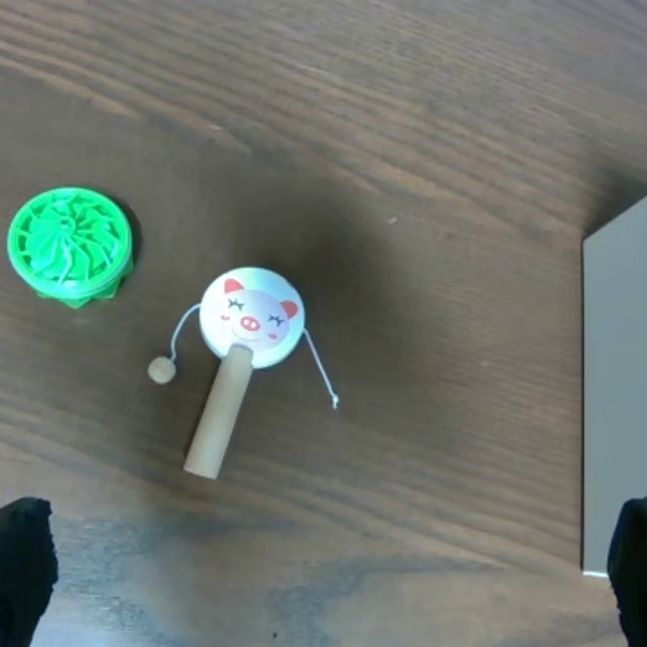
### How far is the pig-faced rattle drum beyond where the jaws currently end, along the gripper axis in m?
about 0.183 m

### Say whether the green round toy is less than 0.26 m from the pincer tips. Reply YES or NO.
YES

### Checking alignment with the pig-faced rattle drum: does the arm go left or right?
left

